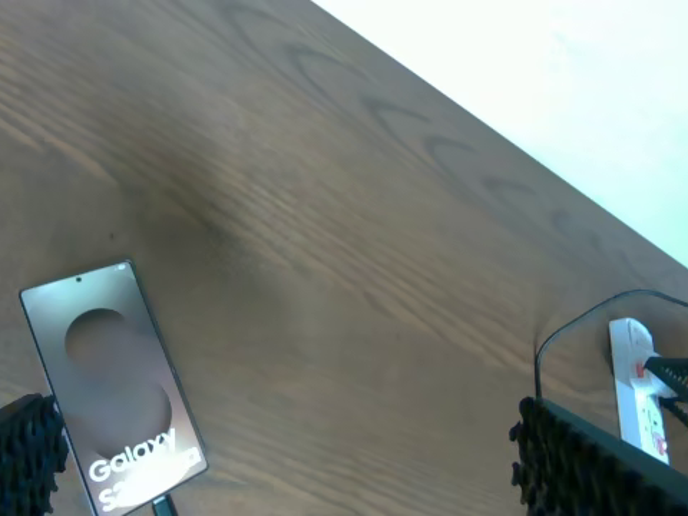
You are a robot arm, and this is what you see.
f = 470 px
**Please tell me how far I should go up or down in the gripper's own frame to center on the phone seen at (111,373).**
Shift 13.7 cm down.

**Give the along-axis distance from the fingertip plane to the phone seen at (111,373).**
That'd be 17.8 cm.

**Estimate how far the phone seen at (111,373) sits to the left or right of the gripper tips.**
Roughly 12.8 cm left.

